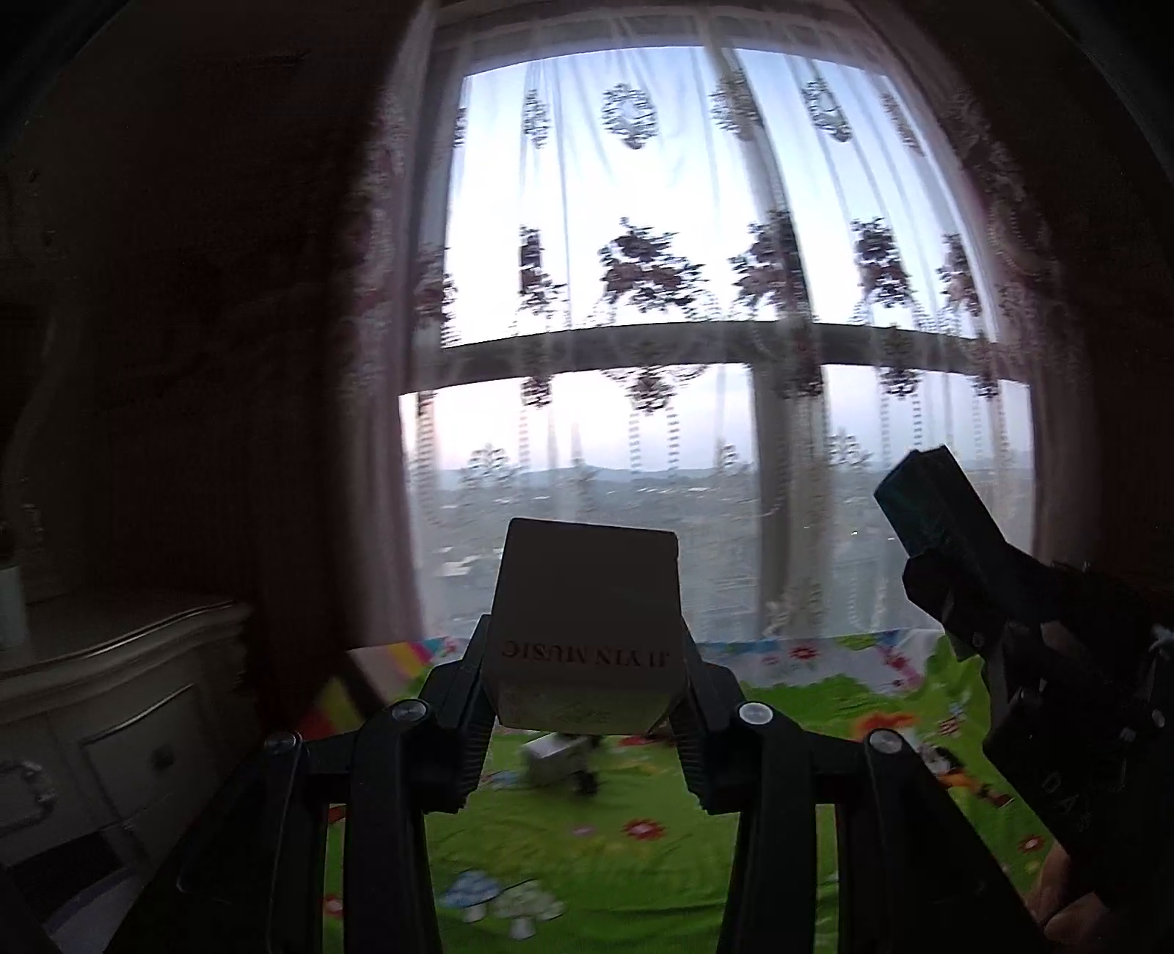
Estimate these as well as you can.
Q1. What gripper opening do I need for the small off-white cardboard box in m? Digits only.
A1. 0.041

Q2. Depth estimate for the green cartoon play mat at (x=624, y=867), please. Give it in m. Digits only.
A2. 0.305

